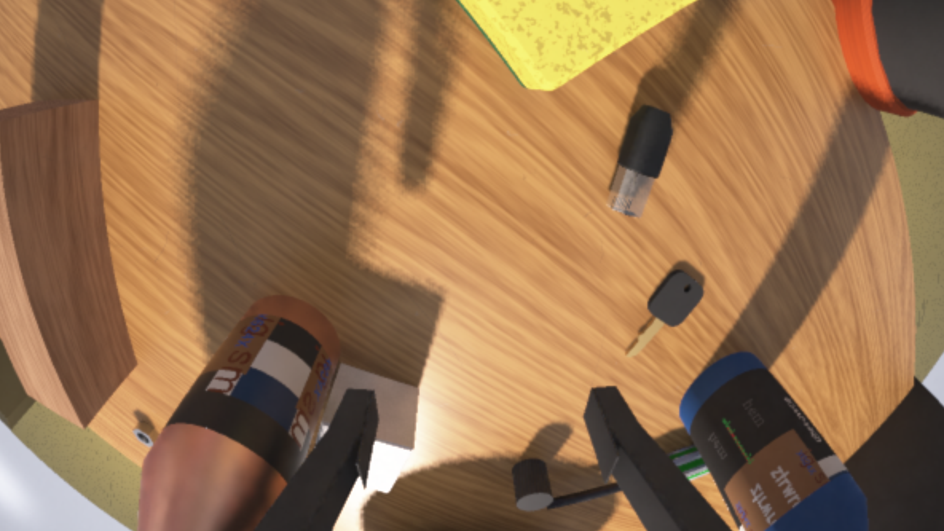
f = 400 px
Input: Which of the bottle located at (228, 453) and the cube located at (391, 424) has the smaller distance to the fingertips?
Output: The cube.
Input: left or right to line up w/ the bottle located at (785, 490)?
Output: Right.
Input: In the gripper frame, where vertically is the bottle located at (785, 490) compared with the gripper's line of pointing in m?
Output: Down: 0.034 meters.
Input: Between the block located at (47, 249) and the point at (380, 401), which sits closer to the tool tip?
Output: The point at (380, 401).
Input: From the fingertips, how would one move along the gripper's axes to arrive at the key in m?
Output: Right: 0.082 meters; up: 0.008 meters; forward: 0.042 meters.
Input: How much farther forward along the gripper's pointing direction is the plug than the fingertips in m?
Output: 0.032 meters.
